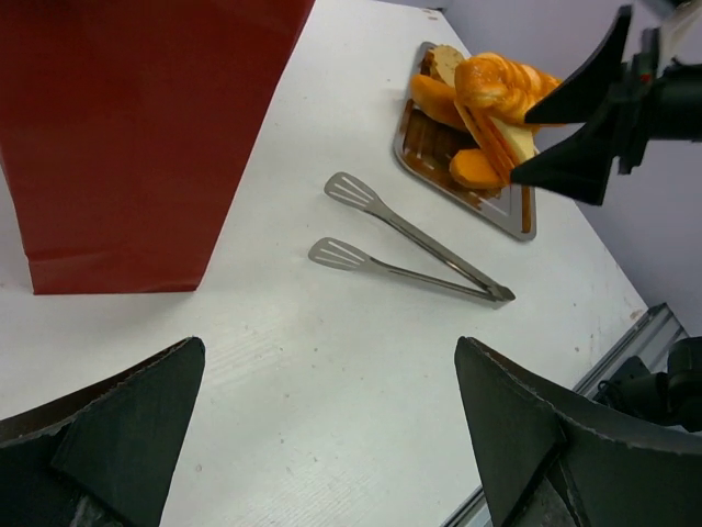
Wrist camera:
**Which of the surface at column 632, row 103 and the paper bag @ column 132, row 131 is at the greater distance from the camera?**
surface at column 632, row 103

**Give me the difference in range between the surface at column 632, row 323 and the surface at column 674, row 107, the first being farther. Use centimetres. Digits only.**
37.6

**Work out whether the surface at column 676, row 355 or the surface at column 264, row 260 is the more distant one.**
surface at column 676, row 355

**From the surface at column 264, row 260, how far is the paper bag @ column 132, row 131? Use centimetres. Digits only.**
21.5

